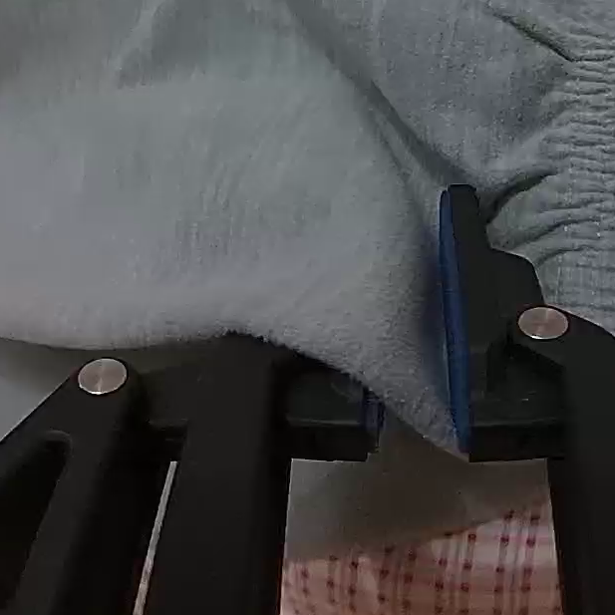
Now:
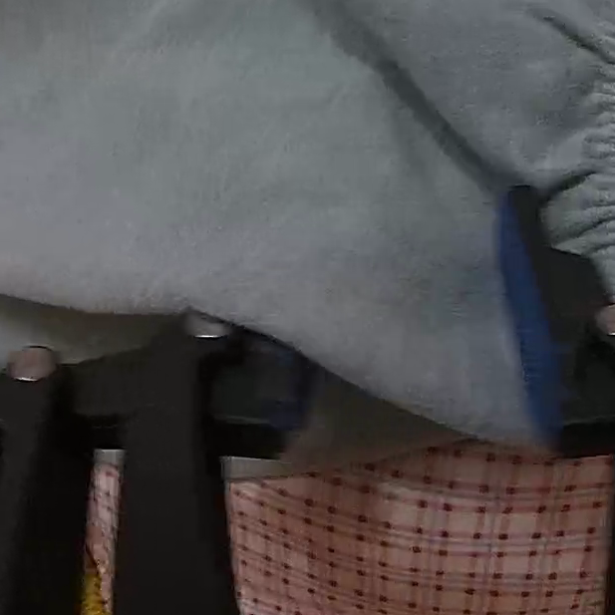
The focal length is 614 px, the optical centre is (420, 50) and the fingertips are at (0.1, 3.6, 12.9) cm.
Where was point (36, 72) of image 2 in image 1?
[41, 132]
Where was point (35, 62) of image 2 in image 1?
[39, 123]
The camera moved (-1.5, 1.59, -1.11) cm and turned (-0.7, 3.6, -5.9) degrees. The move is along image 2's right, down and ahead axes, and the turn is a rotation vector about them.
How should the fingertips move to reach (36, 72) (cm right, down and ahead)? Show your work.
Match in image 1: (41, 132)
Lens distortion: too large to triangulate
Depth ≈ 16.9 cm
Right of the camera ≈ -12.4 cm
Down from the camera ≈ 0.7 cm
From the fingertips = (right, down, depth) − fingertips = (-12.4, 0.7, 16.9) − (0.1, 3.6, 12.9) = (-12.5, -2.9, 4.0) cm
Between the fingers? no
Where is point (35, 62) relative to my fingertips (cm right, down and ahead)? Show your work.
Match in image 1: (39, 123)
Lens distortion: too large to triangulate
Depth ≈ 17.1 cm
Right of the camera ≈ -12.5 cm
Down from the camera ≈ 0.4 cm
From the fingertips = (right, down, depth) − fingertips = (-12.5, 0.4, 17.1) − (0.1, 3.6, 12.9) = (-12.6, -3.2, 4.2) cm
Between the fingers? no
